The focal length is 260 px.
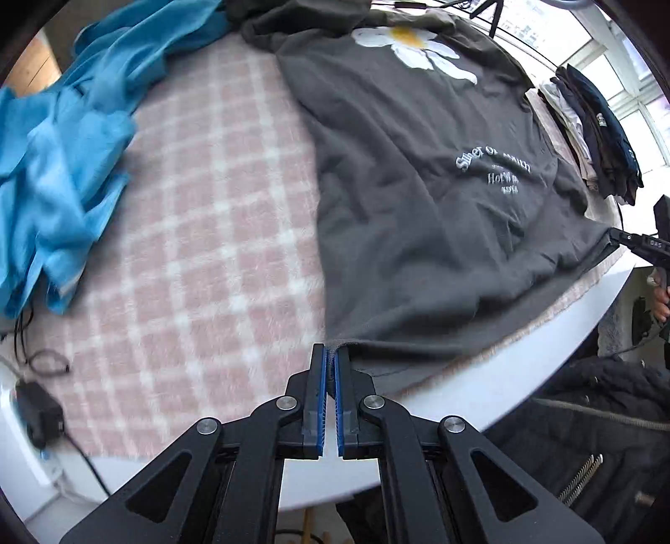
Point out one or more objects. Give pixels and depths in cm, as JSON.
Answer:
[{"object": "grey T-shirt", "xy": [419, 201], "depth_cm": 17.7}, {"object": "checked blanket", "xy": [210, 234], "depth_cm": 16.9}]

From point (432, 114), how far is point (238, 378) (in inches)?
11.22

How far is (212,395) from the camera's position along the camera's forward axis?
6.16 inches

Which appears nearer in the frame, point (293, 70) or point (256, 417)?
point (256, 417)

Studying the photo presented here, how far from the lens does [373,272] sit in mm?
165

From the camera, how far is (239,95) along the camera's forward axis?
7.29 inches

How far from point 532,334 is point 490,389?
7.2 centimetres

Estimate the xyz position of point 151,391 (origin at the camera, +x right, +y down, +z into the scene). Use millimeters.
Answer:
(-137, 86, 149)

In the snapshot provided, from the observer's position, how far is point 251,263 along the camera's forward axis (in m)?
0.172

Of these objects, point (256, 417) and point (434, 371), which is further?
point (434, 371)

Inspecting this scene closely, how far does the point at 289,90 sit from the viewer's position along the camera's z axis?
0.185 metres

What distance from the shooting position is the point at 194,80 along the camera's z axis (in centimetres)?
17.9

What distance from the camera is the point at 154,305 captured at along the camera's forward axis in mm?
157

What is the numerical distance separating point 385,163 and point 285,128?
3.52 inches

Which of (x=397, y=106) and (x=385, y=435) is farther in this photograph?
(x=397, y=106)

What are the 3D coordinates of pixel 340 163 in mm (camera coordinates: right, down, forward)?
(7, -85, 175)

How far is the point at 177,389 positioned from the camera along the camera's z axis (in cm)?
15.3

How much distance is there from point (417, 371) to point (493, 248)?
118 mm
